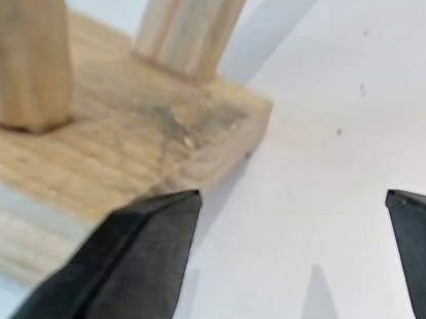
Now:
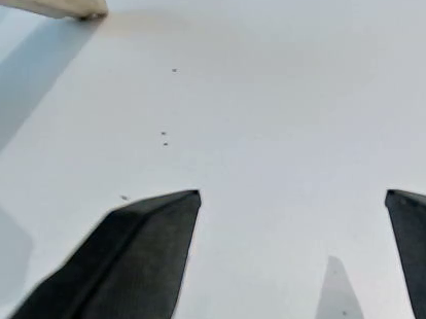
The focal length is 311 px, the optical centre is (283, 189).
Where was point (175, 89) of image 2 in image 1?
[386, 46]
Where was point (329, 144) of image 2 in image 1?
out of view
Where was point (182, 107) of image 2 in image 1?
[393, 62]
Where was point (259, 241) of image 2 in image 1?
out of view
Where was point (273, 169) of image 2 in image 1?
out of view
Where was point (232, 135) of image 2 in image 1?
out of view
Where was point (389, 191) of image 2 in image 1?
on the gripper
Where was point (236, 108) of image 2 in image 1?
out of view
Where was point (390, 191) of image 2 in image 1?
on the gripper
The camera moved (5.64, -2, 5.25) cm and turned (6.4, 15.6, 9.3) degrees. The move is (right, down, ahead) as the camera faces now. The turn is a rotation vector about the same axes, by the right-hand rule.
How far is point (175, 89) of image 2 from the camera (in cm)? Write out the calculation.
Same point in image 1: (386, 46)
Lens distortion: small
Corrected for the turn = (386, 46) rotated by (-6.4, -15.6, -9.3) degrees = (276, 84)
Disparity in x = 276 − 175 = 101 px
Pixels from centre = 276 − 283 = -7 px
Depth = (focal length × move right − pixels from centre × move ahead) / disparity = (311 × 5.64 − (-7) × 5.25) / 101 = (1754.04 − (-36.75)) / 101 = 1790.79 / 101 = 17.7 cm
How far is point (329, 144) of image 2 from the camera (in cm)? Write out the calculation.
Same point in image 1: out of view, so can't triangulate
Estimated depth ≈ 15.8 cm
